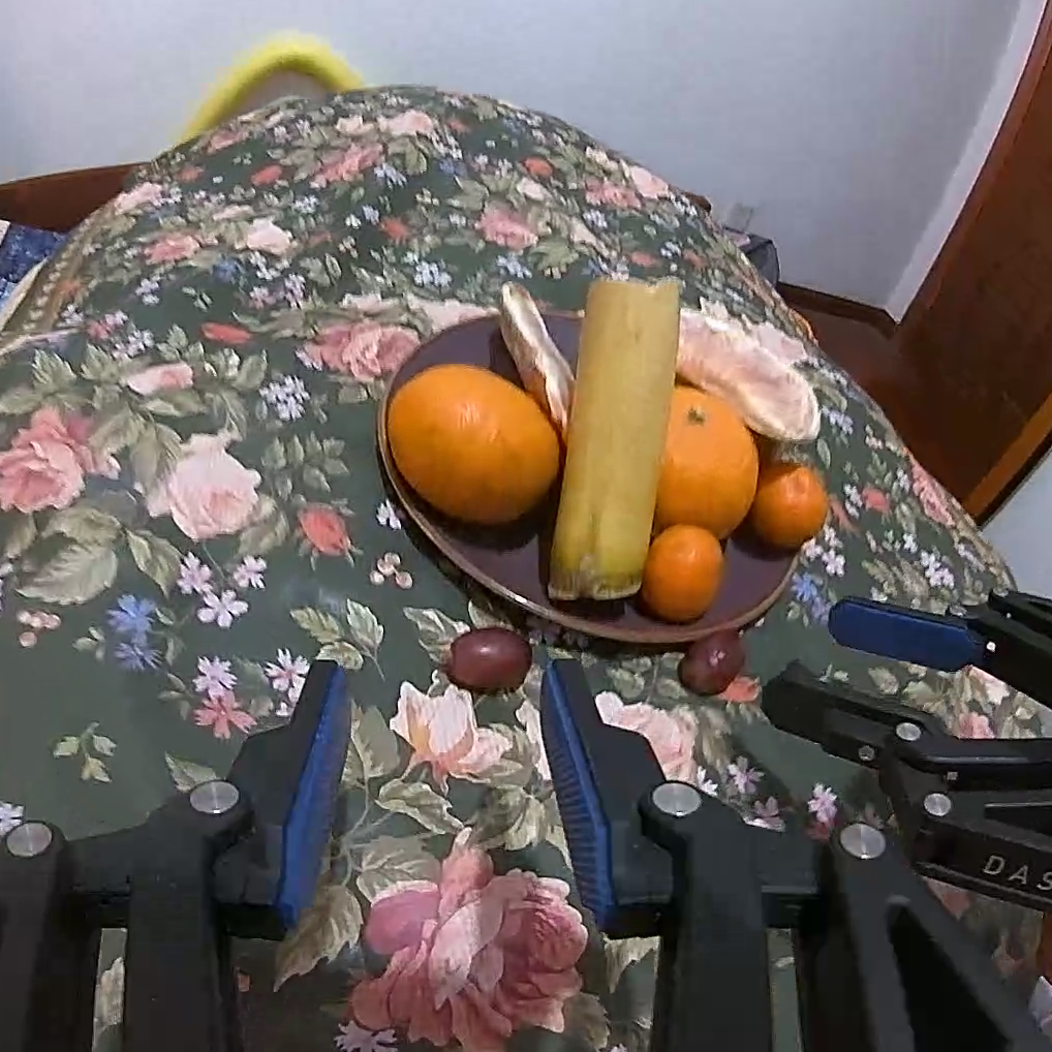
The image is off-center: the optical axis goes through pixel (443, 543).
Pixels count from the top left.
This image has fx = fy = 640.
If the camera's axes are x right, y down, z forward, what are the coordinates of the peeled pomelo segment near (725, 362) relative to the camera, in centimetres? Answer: 11.8, -6.7, 24.9
